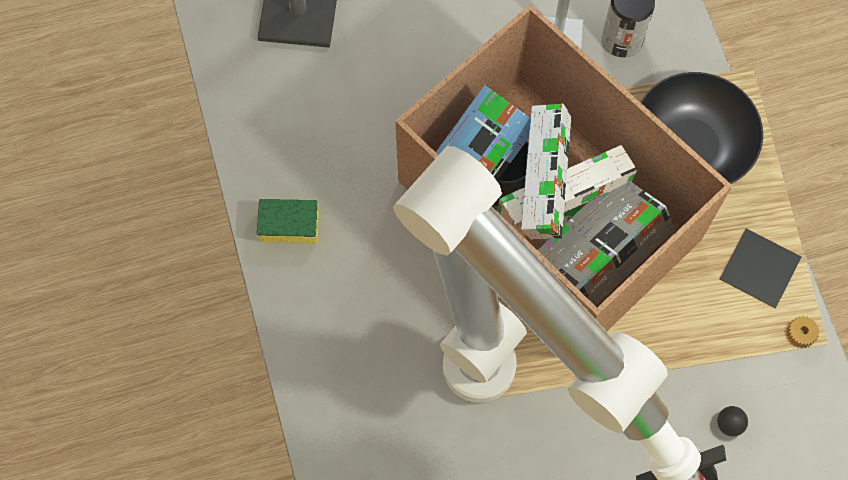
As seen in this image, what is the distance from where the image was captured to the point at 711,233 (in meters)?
2.026

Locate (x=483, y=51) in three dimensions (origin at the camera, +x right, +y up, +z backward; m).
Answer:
(0.082, 0.261, -1.885)

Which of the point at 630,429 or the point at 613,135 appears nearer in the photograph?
the point at 630,429

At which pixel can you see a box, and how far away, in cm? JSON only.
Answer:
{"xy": [490, 132], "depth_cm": 187.7}

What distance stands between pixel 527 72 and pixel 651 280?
0.382 metres

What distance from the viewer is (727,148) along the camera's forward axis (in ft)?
6.778

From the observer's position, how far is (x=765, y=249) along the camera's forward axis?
2.014 meters

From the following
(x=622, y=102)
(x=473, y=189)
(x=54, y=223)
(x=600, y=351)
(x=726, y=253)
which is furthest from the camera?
(x=54, y=223)

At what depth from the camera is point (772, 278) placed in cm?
199.9

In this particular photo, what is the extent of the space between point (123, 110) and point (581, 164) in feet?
4.164

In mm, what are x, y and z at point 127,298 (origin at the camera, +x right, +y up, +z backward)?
(-590, -116, -2711)

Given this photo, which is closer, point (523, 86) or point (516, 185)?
point (516, 185)

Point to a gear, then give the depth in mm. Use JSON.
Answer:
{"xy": [804, 326], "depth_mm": 1959}

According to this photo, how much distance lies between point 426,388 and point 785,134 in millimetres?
1231

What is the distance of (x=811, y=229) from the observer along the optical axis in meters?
2.758

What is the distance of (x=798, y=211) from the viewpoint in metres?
2.771

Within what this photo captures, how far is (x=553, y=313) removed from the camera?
4.904 feet

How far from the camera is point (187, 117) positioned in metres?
2.843

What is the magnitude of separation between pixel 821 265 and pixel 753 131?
0.784 metres
